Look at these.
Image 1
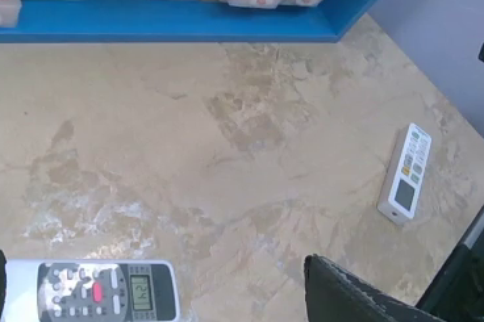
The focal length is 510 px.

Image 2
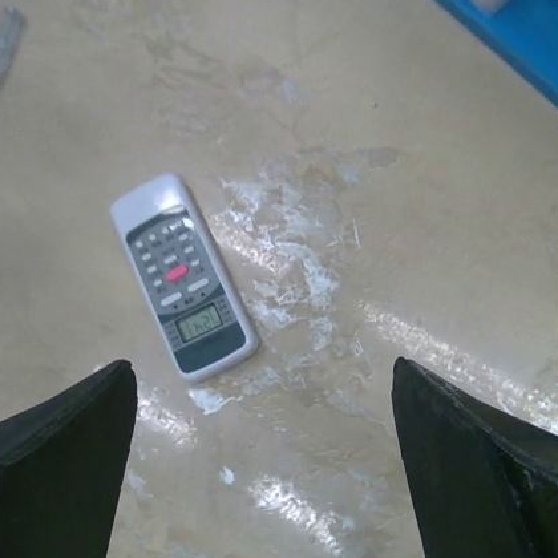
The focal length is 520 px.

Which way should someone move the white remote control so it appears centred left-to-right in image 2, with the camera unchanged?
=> Right.
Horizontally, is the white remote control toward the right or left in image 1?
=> Left.
